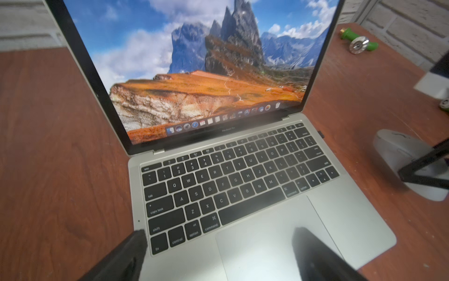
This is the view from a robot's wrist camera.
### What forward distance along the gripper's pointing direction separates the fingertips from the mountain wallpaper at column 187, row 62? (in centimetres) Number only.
13.1

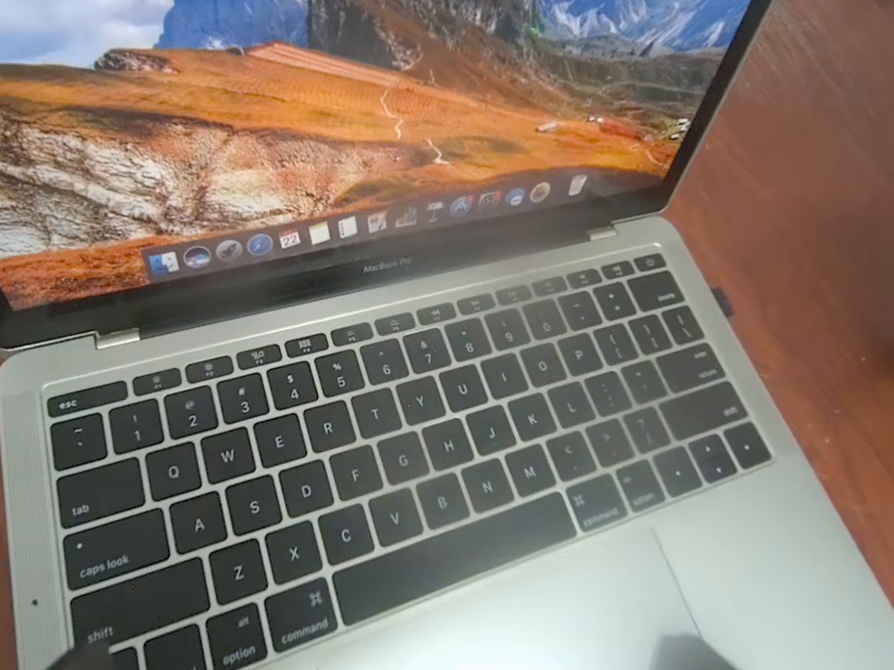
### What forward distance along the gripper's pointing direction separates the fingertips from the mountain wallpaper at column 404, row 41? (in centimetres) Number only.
13.9

